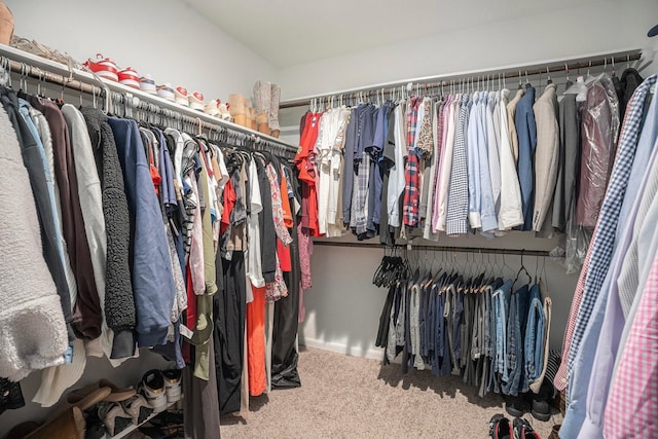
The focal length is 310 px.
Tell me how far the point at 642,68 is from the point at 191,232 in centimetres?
225

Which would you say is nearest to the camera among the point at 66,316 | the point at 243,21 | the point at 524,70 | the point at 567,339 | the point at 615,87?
the point at 66,316

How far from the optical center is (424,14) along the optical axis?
197cm

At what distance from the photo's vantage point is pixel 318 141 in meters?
2.05

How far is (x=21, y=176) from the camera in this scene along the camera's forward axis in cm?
75

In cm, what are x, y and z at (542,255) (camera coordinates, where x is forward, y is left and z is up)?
(185, -130, -22)

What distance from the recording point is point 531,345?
65.8 inches

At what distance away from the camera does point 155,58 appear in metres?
1.77

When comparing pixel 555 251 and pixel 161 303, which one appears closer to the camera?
pixel 161 303

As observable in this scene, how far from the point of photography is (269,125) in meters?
2.22

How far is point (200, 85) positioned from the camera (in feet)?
6.73

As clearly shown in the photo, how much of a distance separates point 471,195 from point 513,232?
662 millimetres

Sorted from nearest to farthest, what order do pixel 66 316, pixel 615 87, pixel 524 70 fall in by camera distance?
pixel 66 316 → pixel 615 87 → pixel 524 70

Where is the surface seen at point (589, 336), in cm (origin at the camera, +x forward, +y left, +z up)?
(67, -57, -26)

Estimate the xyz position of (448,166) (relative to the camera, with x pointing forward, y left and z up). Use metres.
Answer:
(1.68, -0.66, 0.29)

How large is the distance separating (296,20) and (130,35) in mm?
1003

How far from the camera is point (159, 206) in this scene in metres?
1.11

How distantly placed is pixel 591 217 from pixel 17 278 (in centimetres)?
200

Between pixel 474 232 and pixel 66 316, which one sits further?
pixel 474 232

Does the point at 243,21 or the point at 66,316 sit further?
the point at 243,21

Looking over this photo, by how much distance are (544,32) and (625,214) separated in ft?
6.03

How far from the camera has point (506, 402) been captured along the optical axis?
1.80 m

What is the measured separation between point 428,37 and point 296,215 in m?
1.61
